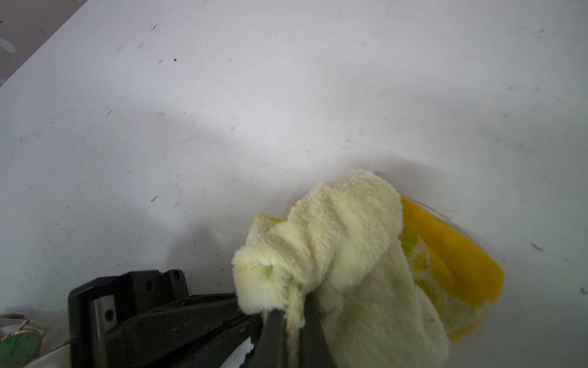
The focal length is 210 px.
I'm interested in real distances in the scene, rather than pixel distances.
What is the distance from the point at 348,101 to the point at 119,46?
1.224 feet

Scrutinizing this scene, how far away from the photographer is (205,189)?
0.203 metres

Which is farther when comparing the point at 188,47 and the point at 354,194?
the point at 188,47

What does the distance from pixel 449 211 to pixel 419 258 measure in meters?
0.041

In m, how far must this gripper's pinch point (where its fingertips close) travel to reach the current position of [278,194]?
0.100

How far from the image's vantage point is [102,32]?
35.3 cm

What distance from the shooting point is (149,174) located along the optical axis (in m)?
0.224

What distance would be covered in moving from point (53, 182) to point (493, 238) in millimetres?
447

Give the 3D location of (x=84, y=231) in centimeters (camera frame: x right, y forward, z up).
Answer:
(-21.9, 21.6, -4.9)

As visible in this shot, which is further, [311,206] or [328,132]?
[328,132]

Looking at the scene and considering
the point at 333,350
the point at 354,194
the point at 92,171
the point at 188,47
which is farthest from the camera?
the point at 188,47

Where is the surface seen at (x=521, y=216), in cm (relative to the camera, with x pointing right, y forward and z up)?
(16.0, 14.3, -2.2)

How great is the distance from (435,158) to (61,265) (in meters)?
0.366

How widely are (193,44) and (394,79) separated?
0.268 m

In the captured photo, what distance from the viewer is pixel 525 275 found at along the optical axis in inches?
5.21

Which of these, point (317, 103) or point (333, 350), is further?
point (317, 103)

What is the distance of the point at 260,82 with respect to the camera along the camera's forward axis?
0.774 feet

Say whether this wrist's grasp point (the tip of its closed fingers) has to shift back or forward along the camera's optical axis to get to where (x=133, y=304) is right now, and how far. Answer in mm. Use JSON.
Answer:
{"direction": "forward", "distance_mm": 33}

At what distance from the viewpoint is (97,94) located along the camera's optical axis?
0.295m

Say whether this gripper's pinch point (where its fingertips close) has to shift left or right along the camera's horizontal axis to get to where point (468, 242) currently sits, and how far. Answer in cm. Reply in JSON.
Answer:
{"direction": "right", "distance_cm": 11.9}

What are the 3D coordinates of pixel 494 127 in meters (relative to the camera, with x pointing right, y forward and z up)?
(0.165, 0.168, 0.041)

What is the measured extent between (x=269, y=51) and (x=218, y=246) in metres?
0.216

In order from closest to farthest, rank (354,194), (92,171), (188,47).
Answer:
(354,194) < (92,171) < (188,47)

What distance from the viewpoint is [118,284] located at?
0.125 meters

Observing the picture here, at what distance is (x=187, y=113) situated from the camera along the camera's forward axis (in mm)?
243

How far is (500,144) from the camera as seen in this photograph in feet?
0.532

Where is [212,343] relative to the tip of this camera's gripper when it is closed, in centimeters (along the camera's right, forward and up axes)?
(-4.3, 1.3, -2.9)
